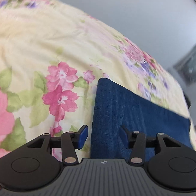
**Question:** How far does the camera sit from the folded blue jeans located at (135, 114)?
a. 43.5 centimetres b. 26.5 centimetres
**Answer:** b.

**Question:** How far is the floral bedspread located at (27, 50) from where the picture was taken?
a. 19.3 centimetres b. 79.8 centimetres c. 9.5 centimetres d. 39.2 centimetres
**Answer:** a.

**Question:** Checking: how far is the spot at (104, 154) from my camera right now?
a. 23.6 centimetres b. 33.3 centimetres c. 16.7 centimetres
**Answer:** c.

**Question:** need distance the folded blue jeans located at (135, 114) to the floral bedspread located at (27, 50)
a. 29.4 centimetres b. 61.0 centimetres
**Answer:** a.

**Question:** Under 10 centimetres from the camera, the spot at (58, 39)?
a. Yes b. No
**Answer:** b.

